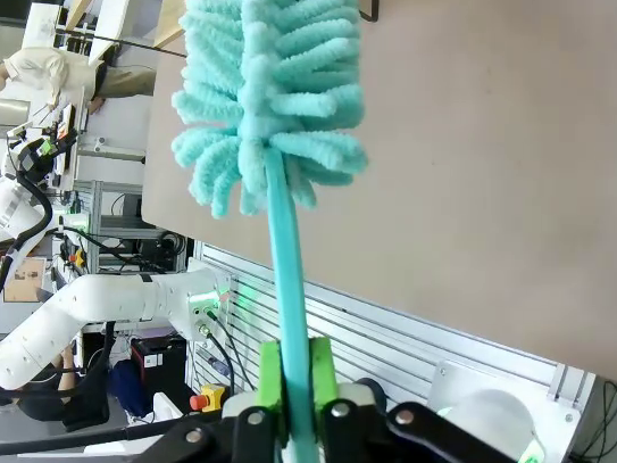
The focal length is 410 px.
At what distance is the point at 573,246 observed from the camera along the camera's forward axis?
330 mm

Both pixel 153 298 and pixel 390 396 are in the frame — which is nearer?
pixel 390 396

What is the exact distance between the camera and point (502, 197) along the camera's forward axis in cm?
39.3

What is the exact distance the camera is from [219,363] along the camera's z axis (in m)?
1.11

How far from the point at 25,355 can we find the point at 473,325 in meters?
0.87

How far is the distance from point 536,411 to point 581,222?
0.28 metres

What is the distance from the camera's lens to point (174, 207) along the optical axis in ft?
3.37

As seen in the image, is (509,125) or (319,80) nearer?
(319,80)

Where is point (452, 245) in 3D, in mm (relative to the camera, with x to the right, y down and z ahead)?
(160, 14, 441)

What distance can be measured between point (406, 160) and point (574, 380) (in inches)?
14.06

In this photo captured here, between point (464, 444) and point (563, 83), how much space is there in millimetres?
379

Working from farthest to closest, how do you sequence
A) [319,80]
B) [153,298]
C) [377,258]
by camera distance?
[153,298] → [377,258] → [319,80]

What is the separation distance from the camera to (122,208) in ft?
9.10

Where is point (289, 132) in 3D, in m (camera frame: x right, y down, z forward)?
(-0.007, -0.036, 0.148)

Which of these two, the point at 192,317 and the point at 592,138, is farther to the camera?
the point at 192,317

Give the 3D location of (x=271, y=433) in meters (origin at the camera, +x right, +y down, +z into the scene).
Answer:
(-0.009, 0.054, 0.102)

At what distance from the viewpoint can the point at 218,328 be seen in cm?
110.4

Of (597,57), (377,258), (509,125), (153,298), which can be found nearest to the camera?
(597,57)

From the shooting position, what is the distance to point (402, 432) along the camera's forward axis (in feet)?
0.33

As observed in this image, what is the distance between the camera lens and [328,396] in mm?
119

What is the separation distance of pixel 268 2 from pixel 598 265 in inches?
13.53

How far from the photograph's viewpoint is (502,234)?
15.40 inches

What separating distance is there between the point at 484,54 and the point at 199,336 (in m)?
1.00
